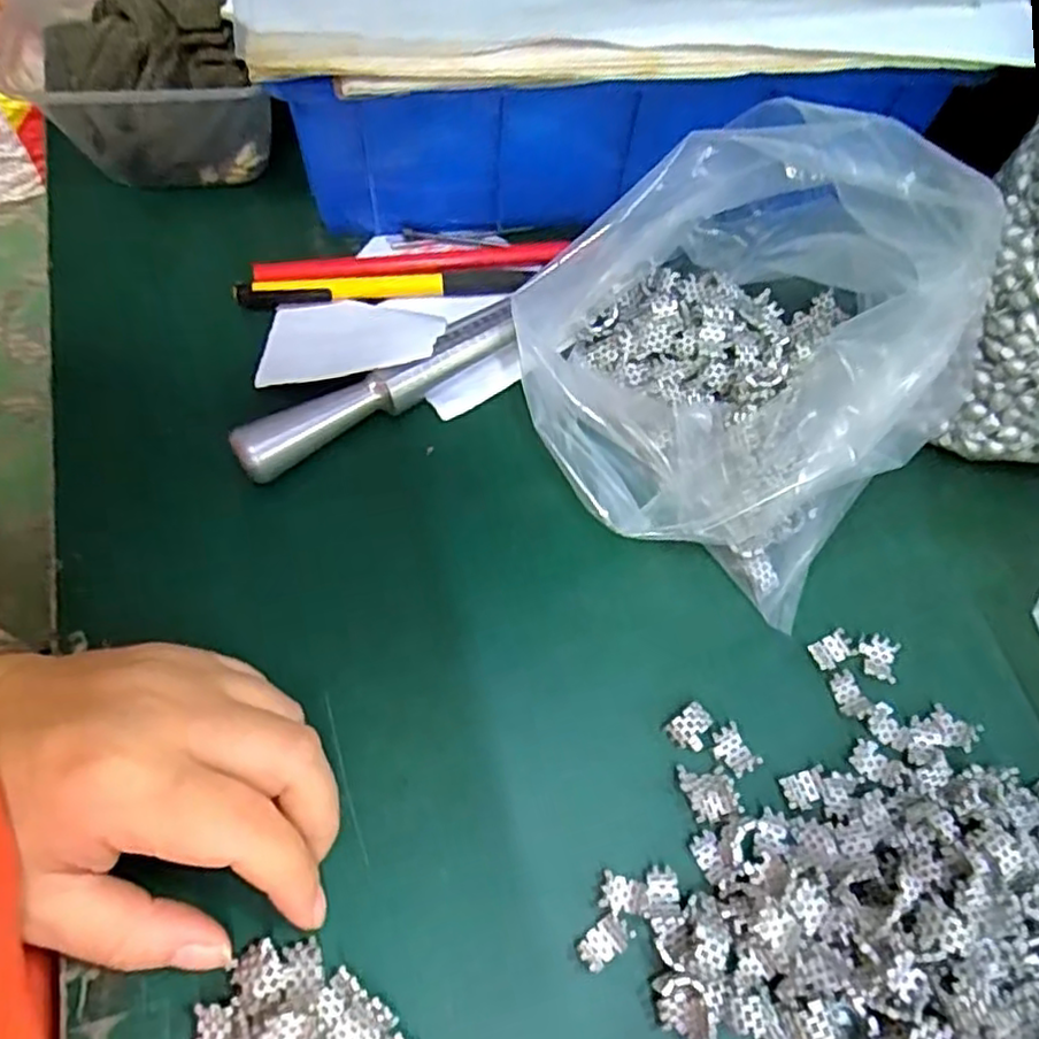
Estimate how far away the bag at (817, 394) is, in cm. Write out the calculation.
Edge pixels: (905, 125), (606, 526)
Physical size: about 17.5 cm
Size in pixels = sqrt((905 - 606)^2 + (526 - 125)^2) = 500 px
Focal length: about 760 px
Distance = focal length * physical size / size in pixels = 760 * 17.5 / 500 = 26.6 cm
